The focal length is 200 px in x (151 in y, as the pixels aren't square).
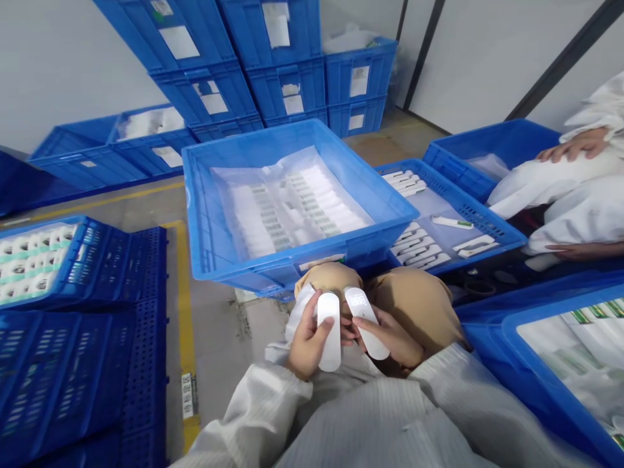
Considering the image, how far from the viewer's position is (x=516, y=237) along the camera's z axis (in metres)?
0.619

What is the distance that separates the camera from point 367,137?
5.017 ft

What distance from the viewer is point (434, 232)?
750 millimetres

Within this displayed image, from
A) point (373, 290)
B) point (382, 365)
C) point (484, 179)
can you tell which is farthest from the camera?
point (484, 179)

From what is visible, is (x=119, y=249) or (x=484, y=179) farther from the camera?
(x=119, y=249)

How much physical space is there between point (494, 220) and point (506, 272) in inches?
14.29

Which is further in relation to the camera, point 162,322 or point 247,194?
point 162,322

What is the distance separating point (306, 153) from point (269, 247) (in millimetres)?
460

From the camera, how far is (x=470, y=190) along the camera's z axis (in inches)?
35.44

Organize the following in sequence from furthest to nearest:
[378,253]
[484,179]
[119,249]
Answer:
[119,249]
[484,179]
[378,253]

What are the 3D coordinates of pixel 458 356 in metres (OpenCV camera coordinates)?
(0.201, 0.222, 0.270)

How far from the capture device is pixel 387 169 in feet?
2.999

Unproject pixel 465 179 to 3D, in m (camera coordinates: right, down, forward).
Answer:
(0.693, -0.323, 0.890)

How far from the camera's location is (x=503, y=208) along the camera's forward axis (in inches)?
27.48

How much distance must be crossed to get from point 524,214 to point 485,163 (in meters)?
0.523

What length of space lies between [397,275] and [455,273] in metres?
0.531

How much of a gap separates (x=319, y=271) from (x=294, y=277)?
159 millimetres

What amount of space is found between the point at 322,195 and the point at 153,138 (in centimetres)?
118.4

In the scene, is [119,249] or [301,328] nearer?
[301,328]

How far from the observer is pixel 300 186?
72.8 centimetres

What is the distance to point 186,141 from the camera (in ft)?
4.061

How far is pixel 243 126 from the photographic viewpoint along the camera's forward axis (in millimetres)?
1242

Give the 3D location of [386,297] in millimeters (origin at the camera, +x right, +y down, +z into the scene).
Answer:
(151, 173, 409)
